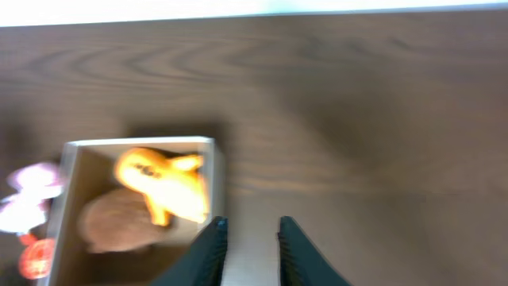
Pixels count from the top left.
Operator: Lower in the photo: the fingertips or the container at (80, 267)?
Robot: the container at (80, 267)
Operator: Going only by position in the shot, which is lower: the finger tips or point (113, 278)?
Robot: point (113, 278)
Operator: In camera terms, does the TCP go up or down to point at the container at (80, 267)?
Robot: down
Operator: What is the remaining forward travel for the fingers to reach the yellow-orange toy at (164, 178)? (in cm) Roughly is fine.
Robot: 22
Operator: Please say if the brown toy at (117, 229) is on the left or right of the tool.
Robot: left
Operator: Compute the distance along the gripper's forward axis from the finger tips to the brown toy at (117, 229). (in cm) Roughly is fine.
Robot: 18
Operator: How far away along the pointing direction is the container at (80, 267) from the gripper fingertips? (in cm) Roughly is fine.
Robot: 17
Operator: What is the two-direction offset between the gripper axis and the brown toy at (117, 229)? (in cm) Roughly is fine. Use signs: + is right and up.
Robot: (-17, -16)
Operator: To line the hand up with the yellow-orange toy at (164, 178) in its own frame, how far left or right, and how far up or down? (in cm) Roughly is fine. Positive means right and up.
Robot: (-12, -12)
